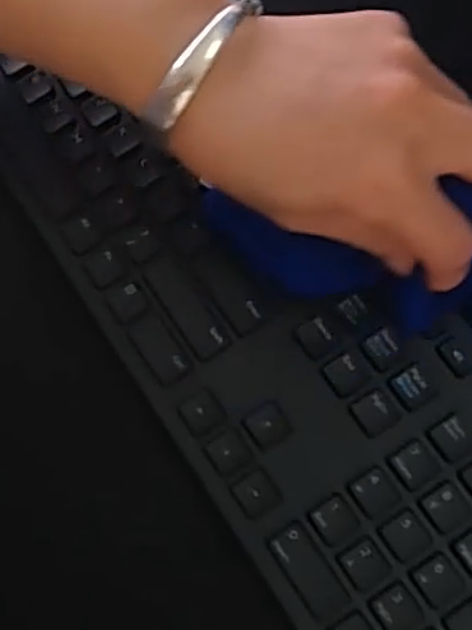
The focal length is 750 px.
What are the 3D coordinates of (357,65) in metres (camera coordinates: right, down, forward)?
(0.039, -0.082, 0.251)

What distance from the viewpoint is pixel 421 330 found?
1.025 ft

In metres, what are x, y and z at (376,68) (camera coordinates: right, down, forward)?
(0.046, -0.081, 0.251)

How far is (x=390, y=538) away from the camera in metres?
0.294

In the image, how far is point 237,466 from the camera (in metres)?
0.301

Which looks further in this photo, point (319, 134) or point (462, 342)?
point (462, 342)

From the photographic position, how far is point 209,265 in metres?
0.320

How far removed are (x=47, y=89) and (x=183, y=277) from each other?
11.4 centimetres

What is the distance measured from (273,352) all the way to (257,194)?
0.254ft

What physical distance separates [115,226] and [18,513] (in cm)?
15.1

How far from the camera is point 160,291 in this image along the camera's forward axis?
12.56 inches

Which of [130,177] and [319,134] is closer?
[319,134]

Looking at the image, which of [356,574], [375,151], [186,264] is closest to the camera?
[375,151]

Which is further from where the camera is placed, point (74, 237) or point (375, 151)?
point (74, 237)

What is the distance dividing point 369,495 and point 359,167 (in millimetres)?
129

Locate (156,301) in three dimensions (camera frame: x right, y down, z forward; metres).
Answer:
(-0.035, -0.006, 0.318)

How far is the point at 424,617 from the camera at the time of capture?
28.6 centimetres

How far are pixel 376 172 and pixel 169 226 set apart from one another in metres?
0.109

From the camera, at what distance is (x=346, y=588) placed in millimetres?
289

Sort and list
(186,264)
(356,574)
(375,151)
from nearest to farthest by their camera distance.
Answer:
(375,151) → (356,574) → (186,264)

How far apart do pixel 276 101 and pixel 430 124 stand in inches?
1.97

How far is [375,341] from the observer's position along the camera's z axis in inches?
12.31

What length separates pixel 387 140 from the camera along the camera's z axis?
0.245m
